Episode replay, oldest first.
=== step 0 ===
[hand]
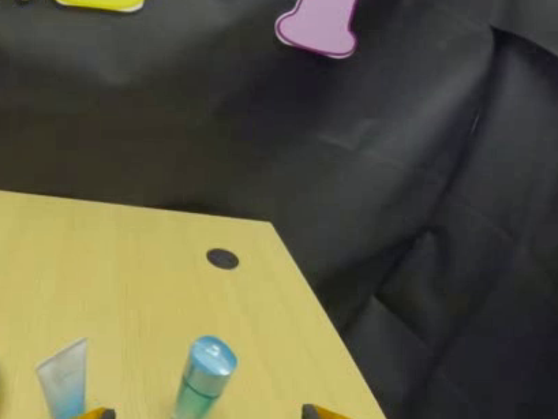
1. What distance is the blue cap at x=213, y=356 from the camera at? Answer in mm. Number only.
327
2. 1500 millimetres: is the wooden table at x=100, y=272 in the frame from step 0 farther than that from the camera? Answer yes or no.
no
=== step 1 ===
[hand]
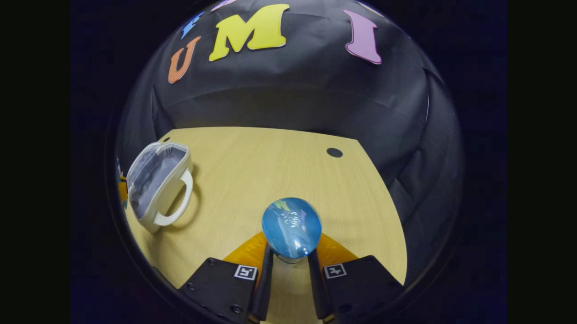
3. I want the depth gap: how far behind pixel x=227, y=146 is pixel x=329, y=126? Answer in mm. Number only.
138
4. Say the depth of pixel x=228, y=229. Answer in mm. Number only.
235
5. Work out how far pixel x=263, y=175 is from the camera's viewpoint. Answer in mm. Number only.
375
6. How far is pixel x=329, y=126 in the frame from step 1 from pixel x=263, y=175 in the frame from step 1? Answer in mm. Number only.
410
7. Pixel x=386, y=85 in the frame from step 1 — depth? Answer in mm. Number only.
447
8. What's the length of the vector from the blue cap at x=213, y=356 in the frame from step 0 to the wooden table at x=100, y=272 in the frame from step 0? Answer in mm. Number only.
364
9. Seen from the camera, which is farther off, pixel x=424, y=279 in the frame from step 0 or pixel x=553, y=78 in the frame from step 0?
pixel x=424, y=279 in the frame from step 0
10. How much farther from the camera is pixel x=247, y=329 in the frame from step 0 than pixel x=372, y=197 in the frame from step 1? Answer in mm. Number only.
291
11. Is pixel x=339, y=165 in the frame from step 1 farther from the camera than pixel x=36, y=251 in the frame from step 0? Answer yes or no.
no
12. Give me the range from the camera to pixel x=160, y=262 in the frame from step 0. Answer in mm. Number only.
695
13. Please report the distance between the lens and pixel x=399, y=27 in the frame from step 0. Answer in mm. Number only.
787
